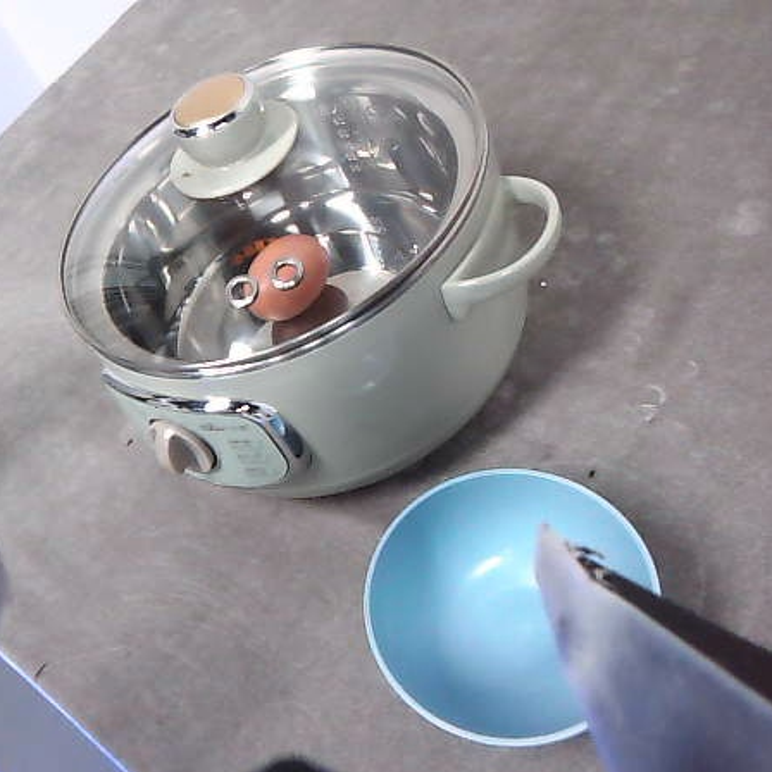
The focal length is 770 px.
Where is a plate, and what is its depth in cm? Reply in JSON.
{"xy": [510, 602], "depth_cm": 36.6}
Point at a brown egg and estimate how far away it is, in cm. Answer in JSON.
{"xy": [292, 271], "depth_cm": 44.2}
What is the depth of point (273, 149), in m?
0.374
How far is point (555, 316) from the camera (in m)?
0.464
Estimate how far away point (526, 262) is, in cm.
33.3
